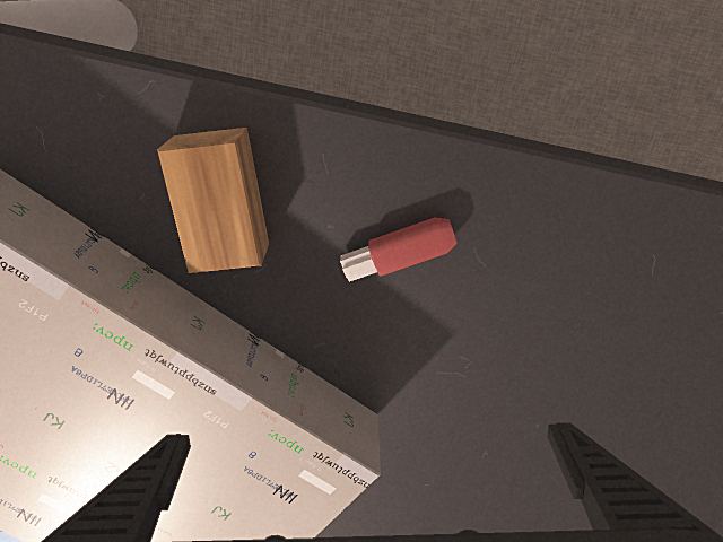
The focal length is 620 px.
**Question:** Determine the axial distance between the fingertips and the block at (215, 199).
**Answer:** 11.7 centimetres.

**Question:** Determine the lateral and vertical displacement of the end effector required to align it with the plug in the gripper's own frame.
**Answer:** Right by 1.7 centimetres, up by 0.1 centimetres.

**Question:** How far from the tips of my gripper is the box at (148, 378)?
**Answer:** 14.4 centimetres.

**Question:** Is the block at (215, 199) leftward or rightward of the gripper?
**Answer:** Left.

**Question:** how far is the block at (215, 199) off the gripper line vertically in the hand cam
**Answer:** Up by 3.0 centimetres.

